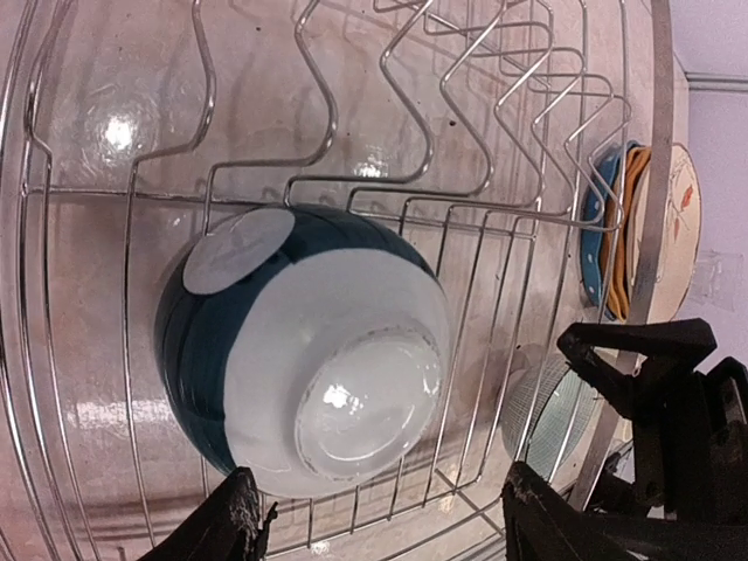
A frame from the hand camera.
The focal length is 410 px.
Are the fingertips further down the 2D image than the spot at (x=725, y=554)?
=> No.
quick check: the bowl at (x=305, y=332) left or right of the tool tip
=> Left.
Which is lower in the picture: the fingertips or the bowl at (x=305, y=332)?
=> The fingertips.
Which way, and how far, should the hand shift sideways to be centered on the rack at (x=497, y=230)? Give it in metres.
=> 0.085 metres right.
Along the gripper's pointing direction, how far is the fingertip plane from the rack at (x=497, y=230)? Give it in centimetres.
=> 20.4 centimetres.
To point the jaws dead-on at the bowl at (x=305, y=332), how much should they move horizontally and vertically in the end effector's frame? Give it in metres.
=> 0.019 metres left / 0.028 metres up.
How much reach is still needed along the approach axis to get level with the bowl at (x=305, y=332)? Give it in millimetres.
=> 27 millimetres.
